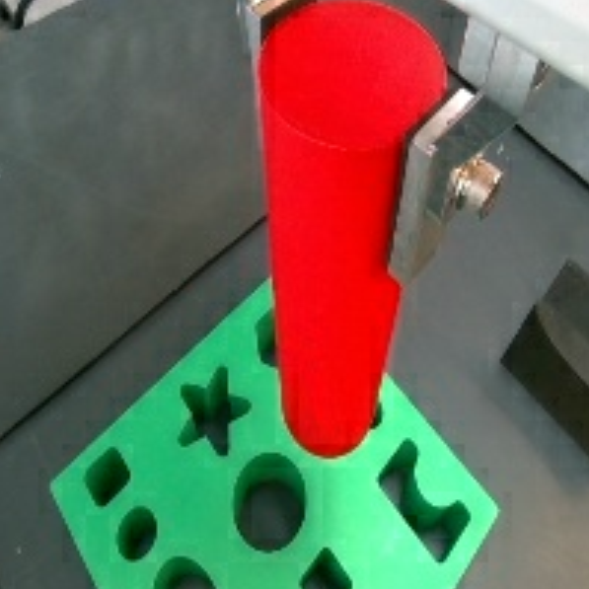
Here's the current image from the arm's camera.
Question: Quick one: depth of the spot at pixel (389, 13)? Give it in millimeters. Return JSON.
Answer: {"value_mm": 136}

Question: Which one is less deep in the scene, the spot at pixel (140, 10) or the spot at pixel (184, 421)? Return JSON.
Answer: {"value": "spot at pixel (184, 421)"}

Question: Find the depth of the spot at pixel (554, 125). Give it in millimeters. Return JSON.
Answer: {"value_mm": 555}

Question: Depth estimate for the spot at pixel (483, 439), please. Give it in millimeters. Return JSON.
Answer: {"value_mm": 401}

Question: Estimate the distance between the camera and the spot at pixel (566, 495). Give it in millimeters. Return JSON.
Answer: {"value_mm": 380}

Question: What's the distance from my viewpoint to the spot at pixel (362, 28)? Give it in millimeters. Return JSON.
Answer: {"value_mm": 133}

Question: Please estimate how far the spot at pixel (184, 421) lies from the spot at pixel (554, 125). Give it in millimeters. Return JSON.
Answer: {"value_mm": 507}

